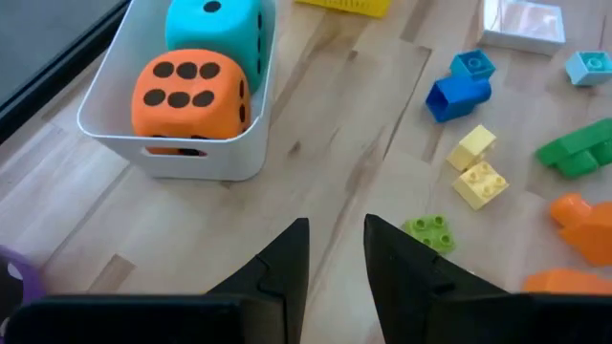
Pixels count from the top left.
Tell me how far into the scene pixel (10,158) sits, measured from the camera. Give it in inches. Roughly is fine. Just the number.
12
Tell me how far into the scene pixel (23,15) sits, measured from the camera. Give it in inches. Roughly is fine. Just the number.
69
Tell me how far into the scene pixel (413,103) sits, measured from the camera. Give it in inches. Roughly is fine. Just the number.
13
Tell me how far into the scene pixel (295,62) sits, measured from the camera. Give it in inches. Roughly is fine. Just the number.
14
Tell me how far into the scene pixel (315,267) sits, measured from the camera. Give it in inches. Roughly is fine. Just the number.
10
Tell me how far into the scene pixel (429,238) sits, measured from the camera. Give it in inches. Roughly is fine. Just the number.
10
